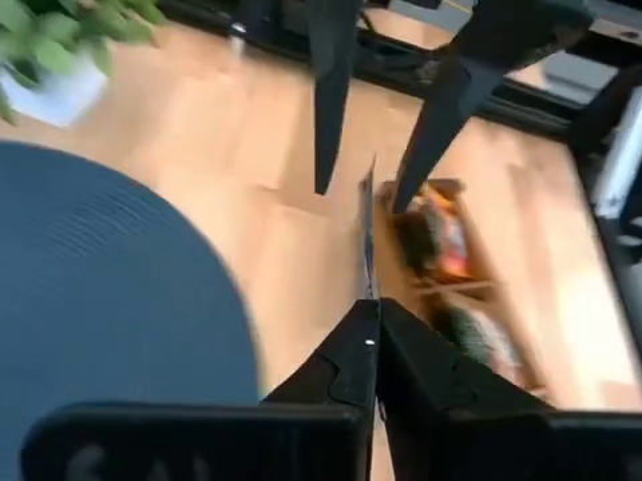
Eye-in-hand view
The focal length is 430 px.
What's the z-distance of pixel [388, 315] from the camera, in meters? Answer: 0.092 m
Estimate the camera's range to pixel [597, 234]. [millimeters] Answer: 447 mm
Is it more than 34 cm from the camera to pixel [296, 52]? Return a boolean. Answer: true
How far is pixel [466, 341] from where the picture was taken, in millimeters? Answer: 249 mm
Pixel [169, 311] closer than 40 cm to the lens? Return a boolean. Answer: true
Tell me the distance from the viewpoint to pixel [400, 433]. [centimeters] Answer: 7.8 cm
